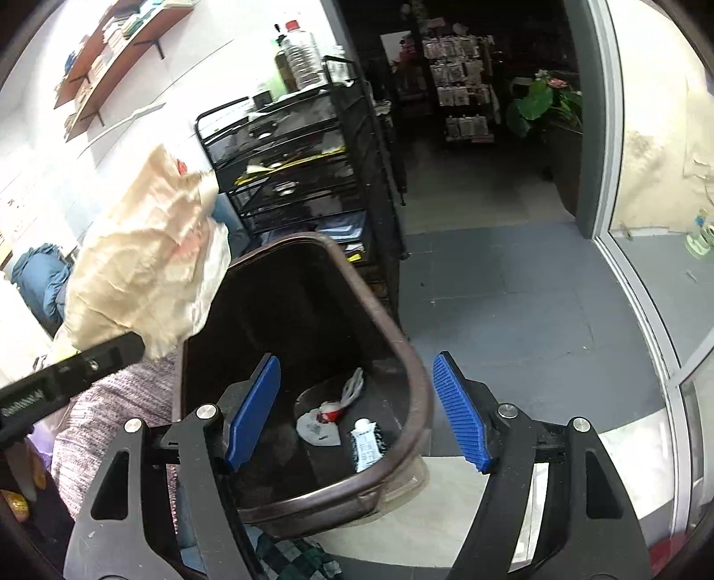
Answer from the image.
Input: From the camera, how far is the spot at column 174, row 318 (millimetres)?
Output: The camera is 145mm from the spot at column 174, row 318.
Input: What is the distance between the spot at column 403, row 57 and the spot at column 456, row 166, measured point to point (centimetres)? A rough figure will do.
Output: That's roughly 145cm.
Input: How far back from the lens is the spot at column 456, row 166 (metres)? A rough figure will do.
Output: Looks like 1.98m.
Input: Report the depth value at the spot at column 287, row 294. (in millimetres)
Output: Looks like 378mm.
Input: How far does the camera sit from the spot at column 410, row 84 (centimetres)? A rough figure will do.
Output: Maybe 233cm.
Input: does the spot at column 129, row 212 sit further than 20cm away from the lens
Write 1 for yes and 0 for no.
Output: 0
